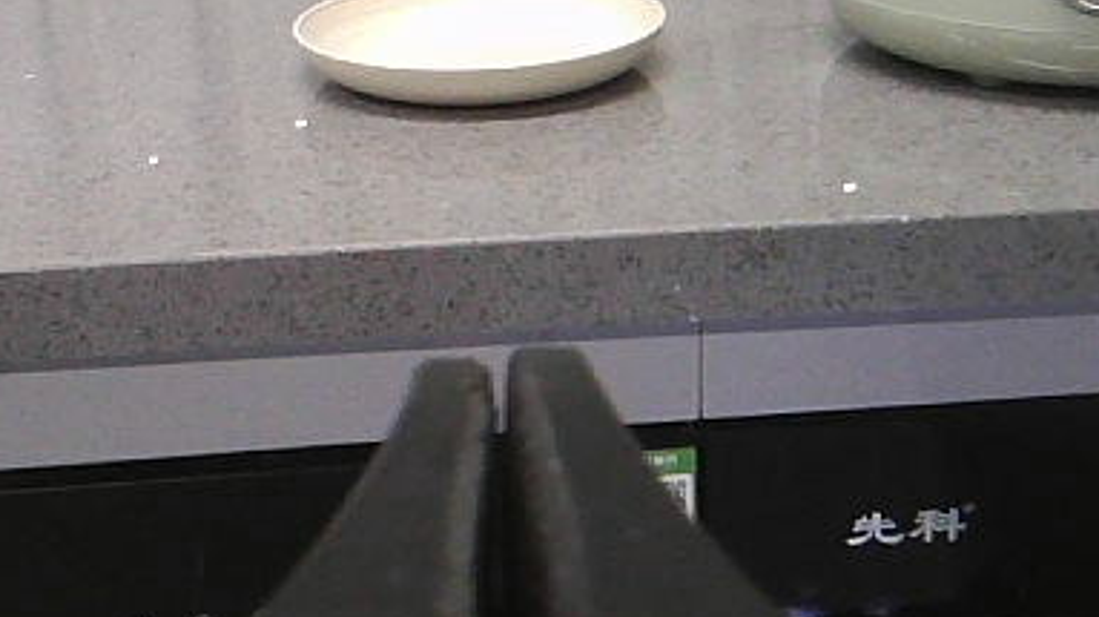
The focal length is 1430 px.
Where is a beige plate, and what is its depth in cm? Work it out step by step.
Pixel: (446, 38)
Edges: (296, 40), (652, 40)
Apparent span = 652 - 296 = 356 px
Actual span ~ 18.7 cm
Distance from the camera = focal length * actual span / apparent span = 1430 * 18.7 / 356 = 75.1 cm
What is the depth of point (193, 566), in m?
0.582
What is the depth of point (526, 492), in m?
0.100
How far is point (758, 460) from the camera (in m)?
0.587
